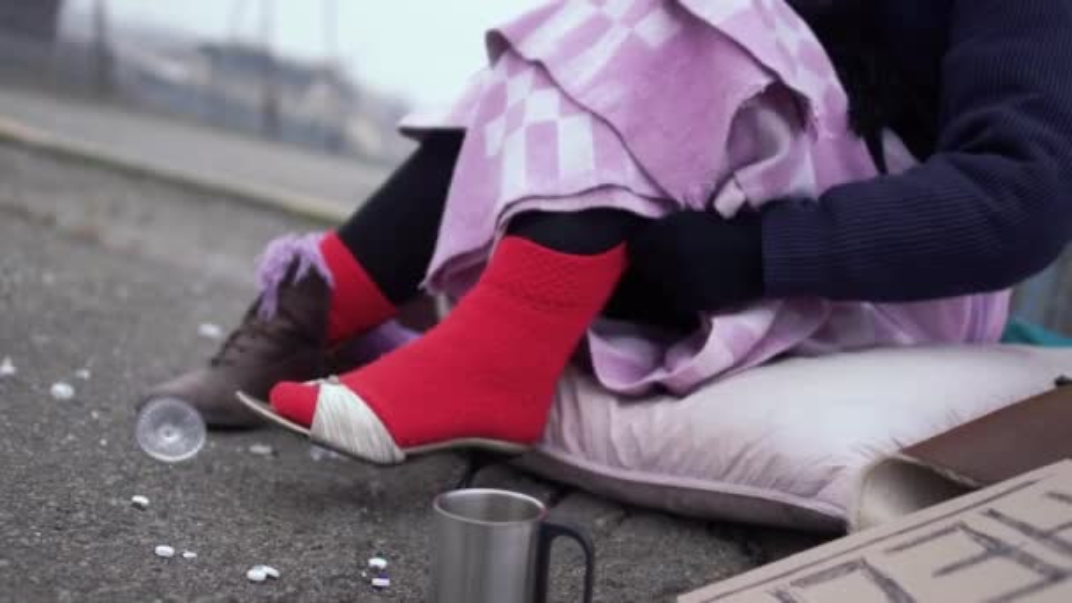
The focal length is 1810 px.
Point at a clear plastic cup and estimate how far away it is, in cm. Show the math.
Location: (170, 431)
Endpoints: (138, 420), (203, 439)
Size in pixels = sqrt((203 - 138)^2 + (439 - 420)^2) = 68 px
Physical size: about 5.7 cm
Distance = focal length * physical size / size in pixels = 1810 * 5.7 / 68 = 151.7 cm
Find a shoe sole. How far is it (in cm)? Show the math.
Location: (408, 452)
Endpoints: (235, 395), (531, 448)
Size in pixels = sqrt((531 - 235)^2 + (448 - 395)^2) = 301 px
Physical size: about 23.0 cm
Distance = focal length * physical size / size in pixels = 1810 * 23.0 / 301 = 138.3 cm
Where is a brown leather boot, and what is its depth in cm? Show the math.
Location: (263, 344)
Endpoints: (200, 411), (325, 275)
Size in pixels = sqrt((325 - 200)^2 + (411 - 275)^2) = 185 px
Physical size: about 16.1 cm
Distance = focal length * physical size / size in pixels = 1810 * 16.1 / 185 = 157.5 cm
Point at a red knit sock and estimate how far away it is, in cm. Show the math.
Location: (482, 353)
Endpoints: (302, 424), (623, 268)
Size in pixels = sqrt((623 - 302)^2 + (424 - 268)^2) = 357 px
Physical size: about 27.7 cm
Distance = focal length * physical size / size in pixels = 1810 * 27.7 / 357 = 140.4 cm
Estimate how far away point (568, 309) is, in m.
1.42
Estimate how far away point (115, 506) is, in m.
1.37
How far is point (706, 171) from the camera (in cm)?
144.7
